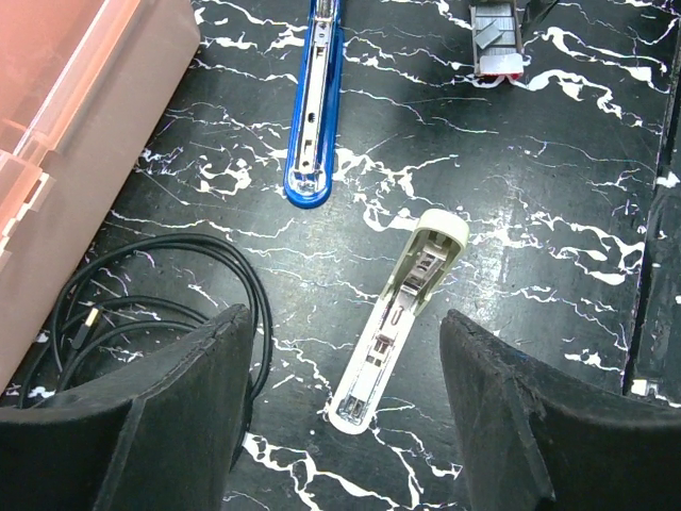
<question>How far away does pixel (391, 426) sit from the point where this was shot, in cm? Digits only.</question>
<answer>32.4</answer>
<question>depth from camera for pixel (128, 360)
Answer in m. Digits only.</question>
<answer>0.337</answer>
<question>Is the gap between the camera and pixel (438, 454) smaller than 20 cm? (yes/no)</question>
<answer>no</answer>
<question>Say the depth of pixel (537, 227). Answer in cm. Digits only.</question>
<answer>35.1</answer>
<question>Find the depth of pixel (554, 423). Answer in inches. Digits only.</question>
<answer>2.6</answer>
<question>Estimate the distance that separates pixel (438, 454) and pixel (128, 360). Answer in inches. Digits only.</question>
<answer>9.2</answer>
